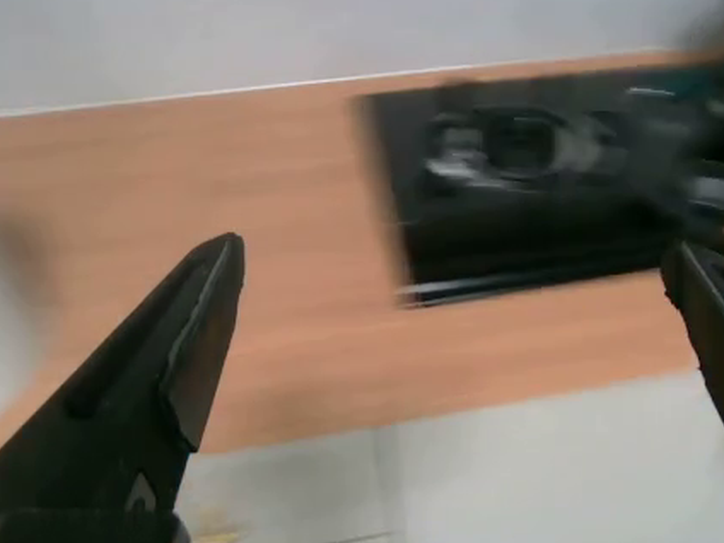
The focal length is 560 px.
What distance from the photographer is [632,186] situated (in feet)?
1.868

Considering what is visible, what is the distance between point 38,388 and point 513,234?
41.7cm

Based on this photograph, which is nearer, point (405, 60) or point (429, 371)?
point (429, 371)

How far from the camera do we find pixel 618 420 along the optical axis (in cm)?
45.4

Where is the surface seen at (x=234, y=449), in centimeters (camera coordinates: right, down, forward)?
(-8.7, 12.4, 39.8)

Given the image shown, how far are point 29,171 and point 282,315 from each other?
1.459 feet

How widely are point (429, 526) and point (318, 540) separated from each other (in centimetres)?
11.2

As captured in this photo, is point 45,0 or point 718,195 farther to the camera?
point 45,0

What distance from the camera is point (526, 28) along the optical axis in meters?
0.827

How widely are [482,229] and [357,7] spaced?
437mm

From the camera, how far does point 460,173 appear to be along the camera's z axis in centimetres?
61.7

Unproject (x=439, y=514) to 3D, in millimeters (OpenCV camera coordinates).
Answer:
(78, 242, 552)

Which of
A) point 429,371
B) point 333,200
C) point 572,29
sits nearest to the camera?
point 429,371

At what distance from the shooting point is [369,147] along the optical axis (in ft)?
2.239

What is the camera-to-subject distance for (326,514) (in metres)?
0.519

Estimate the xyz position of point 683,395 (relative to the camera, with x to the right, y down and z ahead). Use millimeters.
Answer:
(261, 101, 430)

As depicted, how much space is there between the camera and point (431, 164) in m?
0.635

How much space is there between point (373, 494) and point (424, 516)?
3.15 inches

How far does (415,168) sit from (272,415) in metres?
0.340

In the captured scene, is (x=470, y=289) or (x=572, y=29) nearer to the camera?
(x=470, y=289)

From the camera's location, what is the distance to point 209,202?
628 millimetres

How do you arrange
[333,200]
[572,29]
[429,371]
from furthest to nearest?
1. [572,29]
2. [333,200]
3. [429,371]

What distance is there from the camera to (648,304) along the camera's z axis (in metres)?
0.452
